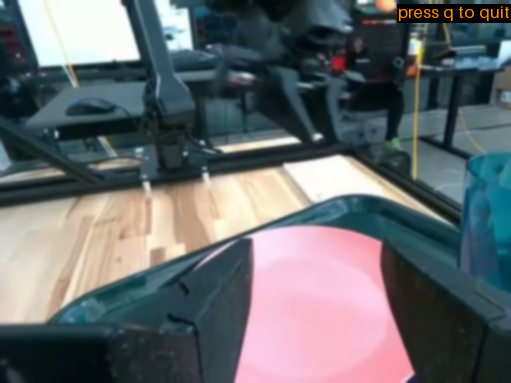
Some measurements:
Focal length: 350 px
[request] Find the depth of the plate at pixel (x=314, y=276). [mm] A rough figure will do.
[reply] 385 mm
